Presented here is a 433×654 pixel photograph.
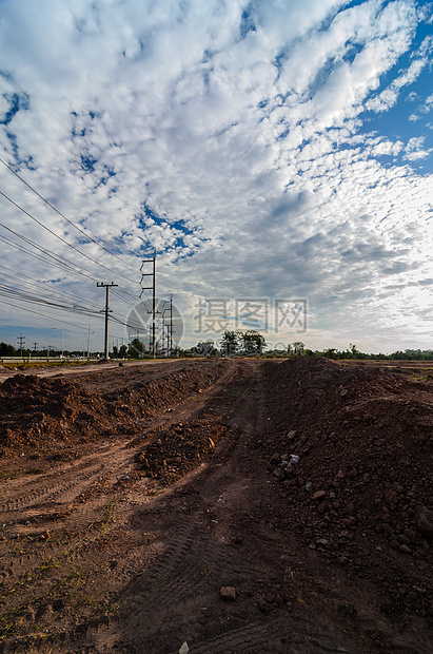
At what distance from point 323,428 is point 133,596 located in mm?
4456

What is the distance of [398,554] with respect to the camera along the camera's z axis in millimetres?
3172

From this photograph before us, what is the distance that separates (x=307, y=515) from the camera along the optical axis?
4074mm

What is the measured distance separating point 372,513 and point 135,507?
3.25m

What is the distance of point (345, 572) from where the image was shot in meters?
3.11

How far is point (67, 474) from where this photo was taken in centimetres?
541

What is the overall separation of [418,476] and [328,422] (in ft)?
7.91

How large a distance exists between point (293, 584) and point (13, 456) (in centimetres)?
571

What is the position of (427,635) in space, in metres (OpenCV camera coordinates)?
(1.77, 2.59, 2.46)

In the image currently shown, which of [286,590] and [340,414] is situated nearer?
[286,590]

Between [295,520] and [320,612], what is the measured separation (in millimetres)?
1376

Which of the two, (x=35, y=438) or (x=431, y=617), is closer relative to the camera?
(x=431, y=617)

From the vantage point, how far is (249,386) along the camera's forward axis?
1673cm

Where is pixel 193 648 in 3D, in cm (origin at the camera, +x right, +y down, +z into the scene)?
(-18, 254, 231)

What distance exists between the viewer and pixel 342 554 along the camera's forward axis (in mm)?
3289

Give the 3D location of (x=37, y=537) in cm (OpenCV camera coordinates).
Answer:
(-219, 257, 357)

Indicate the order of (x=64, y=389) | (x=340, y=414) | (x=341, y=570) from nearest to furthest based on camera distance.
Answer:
(x=341, y=570)
(x=340, y=414)
(x=64, y=389)

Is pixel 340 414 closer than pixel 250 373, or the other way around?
pixel 340 414

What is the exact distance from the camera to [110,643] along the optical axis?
92.0 inches

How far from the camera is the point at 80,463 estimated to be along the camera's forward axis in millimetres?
5891

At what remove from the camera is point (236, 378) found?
20.7 metres

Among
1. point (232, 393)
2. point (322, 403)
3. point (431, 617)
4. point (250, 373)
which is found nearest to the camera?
point (431, 617)

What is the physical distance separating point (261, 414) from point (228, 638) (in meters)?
7.99
